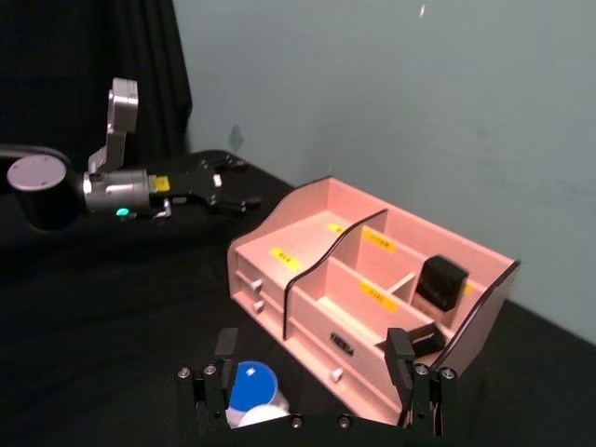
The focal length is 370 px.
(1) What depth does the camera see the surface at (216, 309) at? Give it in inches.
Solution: ~19.5 inches
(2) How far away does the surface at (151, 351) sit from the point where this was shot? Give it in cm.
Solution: ~43.1 centimetres
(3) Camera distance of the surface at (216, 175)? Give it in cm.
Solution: ~53.0 centimetres
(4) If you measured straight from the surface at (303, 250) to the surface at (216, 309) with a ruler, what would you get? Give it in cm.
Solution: ~14.3 centimetres
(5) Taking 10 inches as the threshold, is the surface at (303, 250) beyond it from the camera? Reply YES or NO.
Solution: YES
